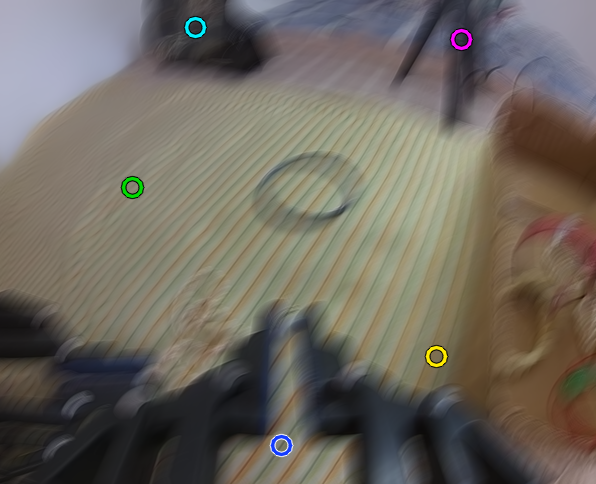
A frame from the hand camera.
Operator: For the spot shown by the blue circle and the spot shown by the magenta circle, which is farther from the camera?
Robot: the spot shown by the magenta circle
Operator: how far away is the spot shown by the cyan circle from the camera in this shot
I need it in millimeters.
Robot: about 347 mm
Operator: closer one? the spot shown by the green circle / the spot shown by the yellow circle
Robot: the spot shown by the yellow circle
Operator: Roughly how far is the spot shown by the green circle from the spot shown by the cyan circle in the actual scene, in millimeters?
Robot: about 285 mm
